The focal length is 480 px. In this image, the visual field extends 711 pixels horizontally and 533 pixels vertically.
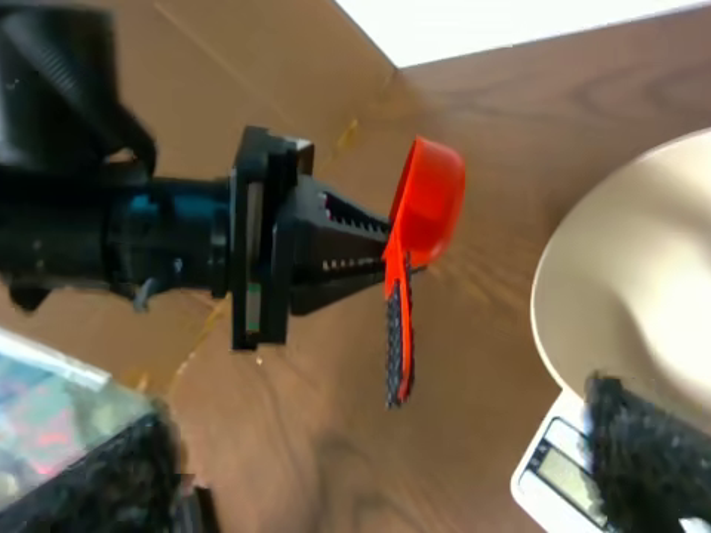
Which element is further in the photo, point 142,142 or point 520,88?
point 520,88

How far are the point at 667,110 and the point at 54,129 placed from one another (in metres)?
0.454

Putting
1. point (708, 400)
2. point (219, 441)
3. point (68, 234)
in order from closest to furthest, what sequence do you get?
1. point (68, 234)
2. point (708, 400)
3. point (219, 441)

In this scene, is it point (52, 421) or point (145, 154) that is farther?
point (52, 421)

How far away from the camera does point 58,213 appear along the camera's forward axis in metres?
0.204

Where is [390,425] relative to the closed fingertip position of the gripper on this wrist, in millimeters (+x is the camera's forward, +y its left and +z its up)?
(356, -31, -115)

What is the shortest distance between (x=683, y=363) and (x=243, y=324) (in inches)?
9.28

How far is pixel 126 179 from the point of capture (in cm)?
21.6

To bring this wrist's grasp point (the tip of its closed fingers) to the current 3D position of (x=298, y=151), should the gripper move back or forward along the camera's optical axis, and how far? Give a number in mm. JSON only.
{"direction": "forward", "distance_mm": 139}

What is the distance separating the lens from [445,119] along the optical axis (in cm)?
69.8

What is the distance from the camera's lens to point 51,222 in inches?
8.00

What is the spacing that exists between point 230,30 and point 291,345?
1.823 ft

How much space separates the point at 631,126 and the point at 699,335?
0.244 meters

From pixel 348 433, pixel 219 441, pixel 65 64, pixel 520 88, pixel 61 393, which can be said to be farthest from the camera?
pixel 61 393

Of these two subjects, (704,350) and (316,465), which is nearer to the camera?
(704,350)

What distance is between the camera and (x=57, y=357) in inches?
34.56

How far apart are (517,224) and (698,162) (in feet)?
0.704

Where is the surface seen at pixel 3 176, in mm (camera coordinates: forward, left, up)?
(203, 148, 38)

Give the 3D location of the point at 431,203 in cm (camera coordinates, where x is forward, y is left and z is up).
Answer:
(21.9, -3.5, 2.9)

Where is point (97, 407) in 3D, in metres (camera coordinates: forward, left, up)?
(0.925, 0.493, -0.270)

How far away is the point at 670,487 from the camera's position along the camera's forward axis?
0.068 metres

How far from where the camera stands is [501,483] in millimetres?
340

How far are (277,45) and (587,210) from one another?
735 mm

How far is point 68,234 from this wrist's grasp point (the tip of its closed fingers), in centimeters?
17.2

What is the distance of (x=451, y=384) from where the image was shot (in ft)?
1.392

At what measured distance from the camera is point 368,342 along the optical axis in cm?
54.5

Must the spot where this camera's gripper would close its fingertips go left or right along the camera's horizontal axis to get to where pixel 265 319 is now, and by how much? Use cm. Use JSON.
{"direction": "left", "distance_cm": 4.4}
